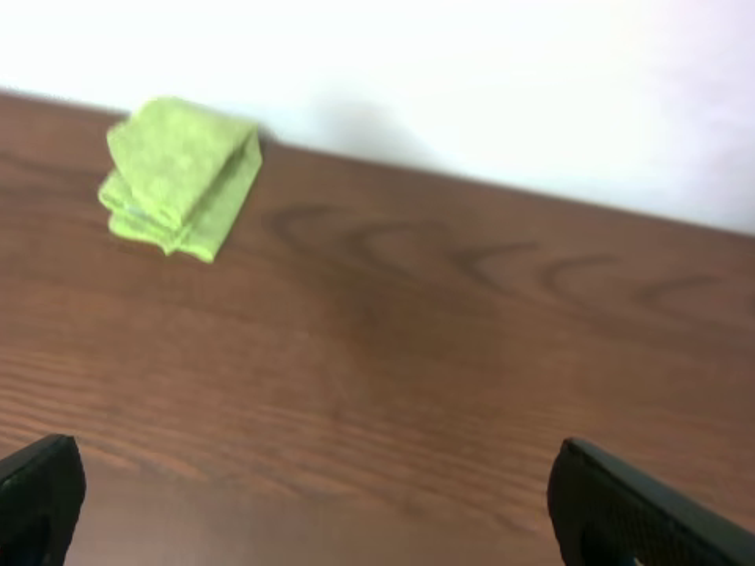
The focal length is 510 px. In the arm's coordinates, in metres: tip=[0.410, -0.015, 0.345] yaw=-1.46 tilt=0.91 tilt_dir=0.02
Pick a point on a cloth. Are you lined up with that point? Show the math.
Cloth: at (180, 198)
Where the gripper would land if lowered vertically: (256, 513)
Offset right in the picture ~ -0.084 m
Offset up in the picture ~ 0.256 m
Picture right, in the arm's axes = (cos(yaw), sin(yaw)) = (cos(-1.46), sin(-1.46)) = (0.111, -0.994)
Picture up, in the arm's axes = (-sin(yaw), cos(yaw)) = (0.994, 0.111)
Move = offset right * picture right + offset up * picture up = -0.084 * (0.111, -0.994) + 0.256 * (0.994, 0.111) = (0.245, 0.112) m
Goal = tip + move = (0.410, -0.015) + (0.245, 0.112) = (0.655, 0.097) m
Length of the move = sqrt(0.245**2 + 0.112**2) = 0.269 m
Lined up (within 0.02 m)? 0.269 >= 0.02, so no
